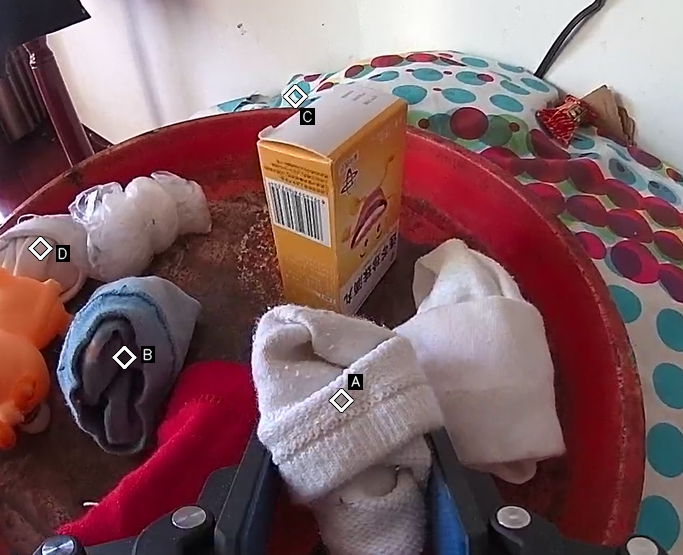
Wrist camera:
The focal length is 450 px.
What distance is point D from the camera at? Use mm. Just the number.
186
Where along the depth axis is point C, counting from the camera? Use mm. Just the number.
508
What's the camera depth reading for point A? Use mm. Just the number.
95
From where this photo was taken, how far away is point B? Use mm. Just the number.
133
